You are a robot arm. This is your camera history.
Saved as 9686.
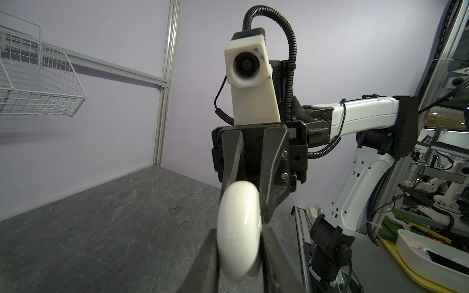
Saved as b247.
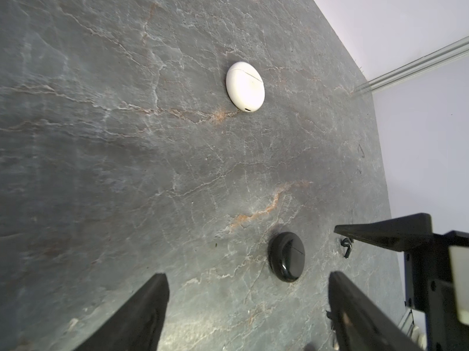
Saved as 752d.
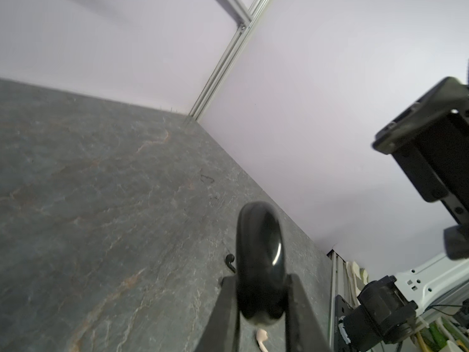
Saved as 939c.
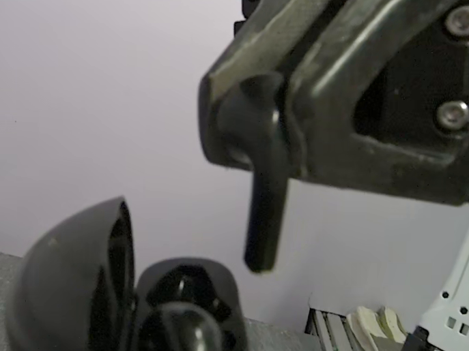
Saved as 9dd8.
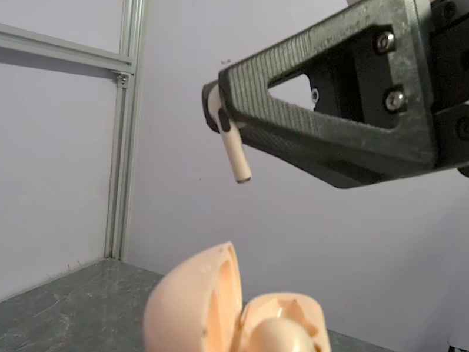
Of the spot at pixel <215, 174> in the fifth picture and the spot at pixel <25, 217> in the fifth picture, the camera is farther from the spot at pixel <215, 174> in the fifth picture.
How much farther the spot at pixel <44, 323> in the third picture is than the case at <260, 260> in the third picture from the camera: 14 cm.
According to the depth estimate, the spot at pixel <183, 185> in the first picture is 71 cm from the camera.
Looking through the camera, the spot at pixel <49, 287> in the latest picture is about 73 cm away.
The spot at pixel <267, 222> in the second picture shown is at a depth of 22 cm.
